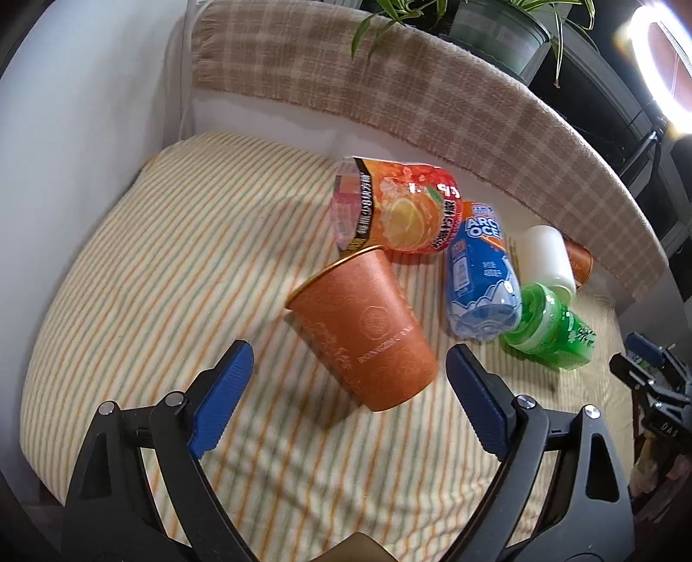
<question>A vertical line sweeps across the photo from right to left. Which does it reach last, the orange paper cup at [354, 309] or the green bottle at [549, 332]?
Options: the green bottle | the orange paper cup</question>
<answer>the orange paper cup</answer>
<question>Suppose the camera were aimed squarely at the green bottle at [549, 332]. Which way, right or left, should it pan to center the orange paper cup?
Options: left | right</question>
<answer>left</answer>
